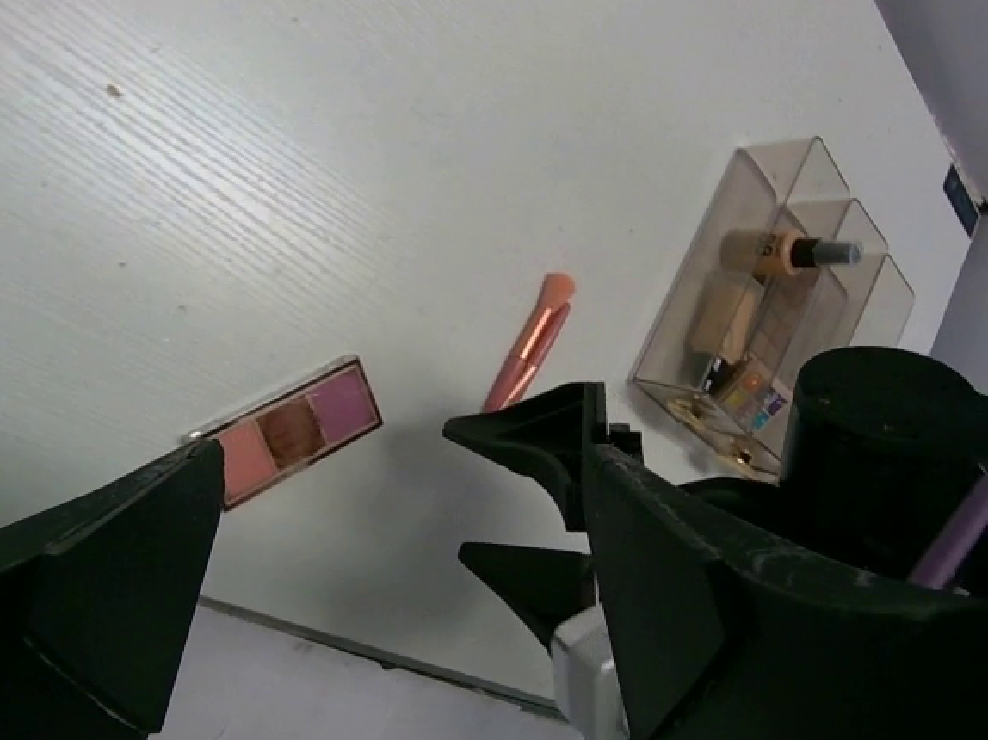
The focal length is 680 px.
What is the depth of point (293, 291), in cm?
36.9
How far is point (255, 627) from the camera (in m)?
0.380
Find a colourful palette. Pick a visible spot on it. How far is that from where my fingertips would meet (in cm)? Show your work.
Where the fingertips would meet: at (399, 456), depth ≈ 14.9 cm
Colourful palette: at (283, 434), depth ≈ 37.0 cm
Ahead = object depth - fingertip depth = 37.0 - 14.9 = 22.1 cm
Right of the fingertips ≈ -7.2 cm
Down from the fingertips ≈ 1.3 cm
Straight-line distance = sqrt(ahead^2 + right^2 + down^2) = sqrt(22.1^2 + (-7.2)^2 + 1.3^2) = 23.3 cm
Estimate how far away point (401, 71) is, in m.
0.385
